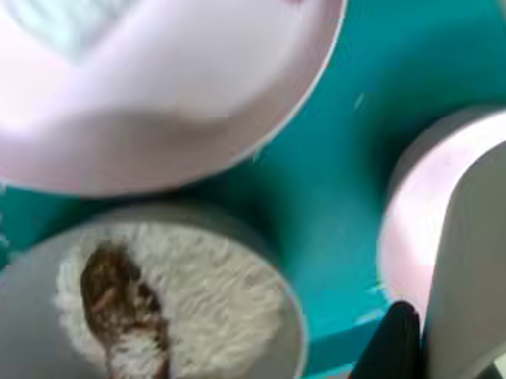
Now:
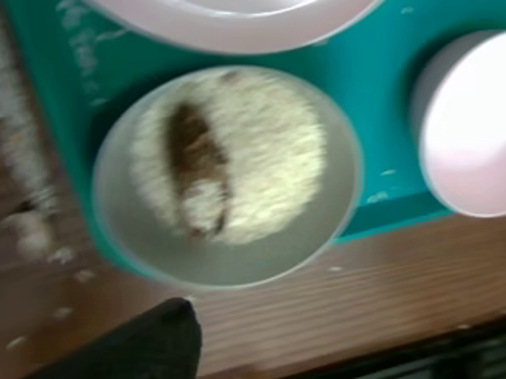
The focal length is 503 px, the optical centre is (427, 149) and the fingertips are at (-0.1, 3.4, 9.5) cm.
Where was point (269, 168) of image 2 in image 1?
[215, 307]
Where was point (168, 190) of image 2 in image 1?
[98, 346]
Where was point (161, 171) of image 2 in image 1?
[86, 326]
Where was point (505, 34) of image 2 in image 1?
[483, 121]
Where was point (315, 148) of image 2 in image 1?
[267, 279]
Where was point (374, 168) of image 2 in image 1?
[356, 284]
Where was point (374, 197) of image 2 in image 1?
[363, 318]
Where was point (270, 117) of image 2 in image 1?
[206, 251]
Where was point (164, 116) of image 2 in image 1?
[81, 263]
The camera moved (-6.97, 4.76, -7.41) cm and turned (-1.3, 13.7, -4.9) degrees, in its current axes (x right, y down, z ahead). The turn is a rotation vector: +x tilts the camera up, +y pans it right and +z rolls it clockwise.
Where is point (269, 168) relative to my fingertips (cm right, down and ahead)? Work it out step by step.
Same point in image 1: (215, 307)
Lens distortion: small
With the camera's turn undone = (215, 307) rotated by (1.3, -13.7, 4.9) degrees = (41, 290)
Shift in x = 41 - 269 = -228 px
Pixels from centre = 41 - 427 = -386 px
Depth = (focal length * move right - pixels from centre * move ahead) / shift = (503 * (-6.97) - (-386) * (-7.41)) / (-228) = (-3505.91 - 2860.26) / (-228) = -6366.17 / (-228) = 27.9 cm
Right of the camera = (x - centre x) * depth / focal length = (269 - 427) * 27.9 / 503 = -8.8 cm
Down from the camera = (y - centre y) * depth / focal length = (168 - 149) * 27.9 / 503 = 1.1 cm
Offset = (right, down, depth) - fingertips = (-8.8, 1.1, 27.9) - (-0.1, 3.4, 9.5) = (-8.7, -2.3, 18.4) cm
Between the fingers? no
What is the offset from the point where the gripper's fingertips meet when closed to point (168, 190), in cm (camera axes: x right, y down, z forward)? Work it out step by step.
Same point in image 1: (98, 346)
Lens distortion: small
With the camera's turn undone = (98, 346) rotated by (1.3, -13.7, 4.9) degrees = (-126, 335)
Shift in x = -126 - 168 = -294 px
Pixels from centre = -126 - 427 = -553 px
Depth = (focal length * move right - pixels from centre * move ahead) / shift = (503 * (-6.97) - (-553) * (-7.41)) / (-294) = (-3505.91 - 4097.73) / (-294) = -7603.64 / (-294) = 25.9 cm
Right of the camera ~ -13.5 cm
Down from the camera ~ 2.1 cm
Offset = (right, down, depth) - fingertips = (-13.5, 2.1, 25.9) - (-0.1, 3.4, 9.5) = (-13.4, -1.3, 16.4) cm
Between the fingers? no
